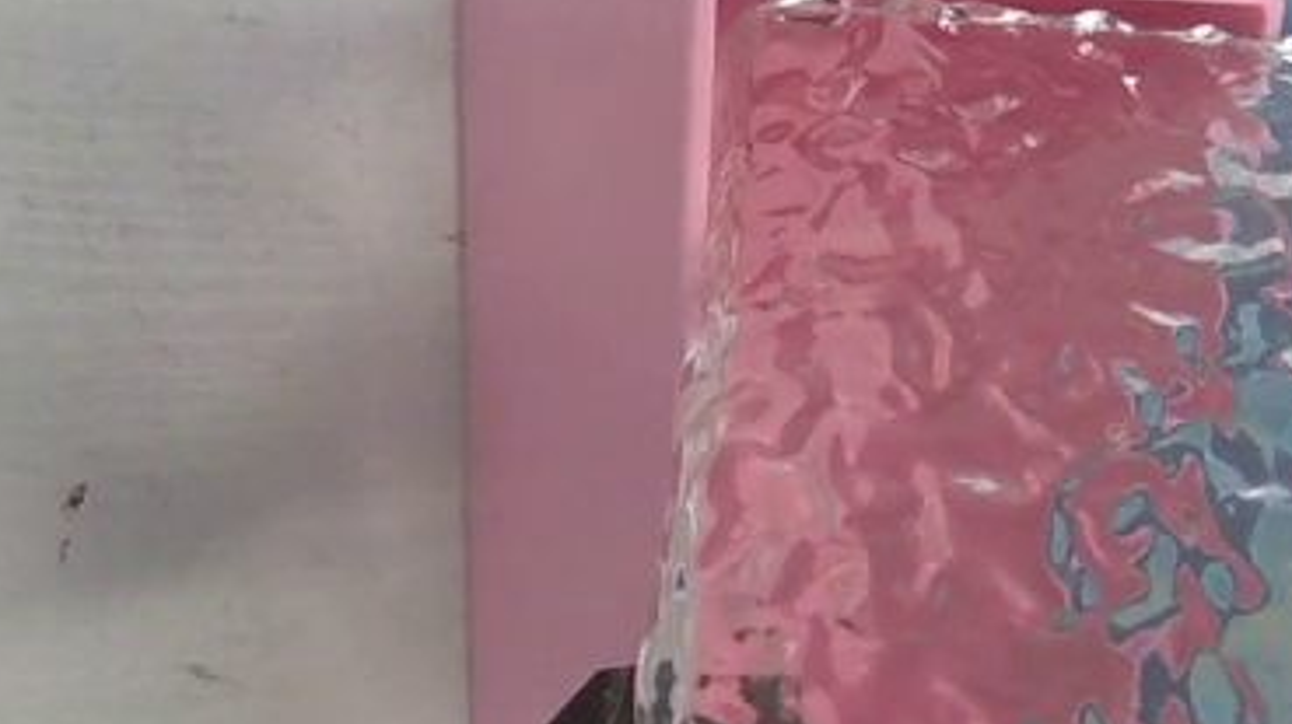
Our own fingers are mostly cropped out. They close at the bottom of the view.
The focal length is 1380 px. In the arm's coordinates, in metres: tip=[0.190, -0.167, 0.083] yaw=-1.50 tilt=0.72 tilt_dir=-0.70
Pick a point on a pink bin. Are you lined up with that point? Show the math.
Pink bin: at (561, 400)
Going straight down, the gripper lands at: (551, 599)
Gap right in the picture ≈ 0.002 m
Gap up in the picture ≈ 0.026 m
Picture right, in the arm's axes = (cos(yaw), sin(yaw)) = (cos(-1.50), sin(-1.50)) = (0.071, -0.997)
Picture up, in the arm's axes = (-sin(yaw), cos(yaw)) = (0.997, 0.071)
Move = gap right · picture right + gap up · picture up = 0.002 · (0.071, -0.997) + 0.026 · (0.997, 0.071) = (0.026, 0.000) m
New position = tip + move = (0.190, -0.167) + (0.026, 0.000) = (0.216, -0.167) m
Distance to move = √(0.026² + 0.000²) = 0.026 m
Lined up (within 0.02 m)? 0.026 ≥ 0.02, so no
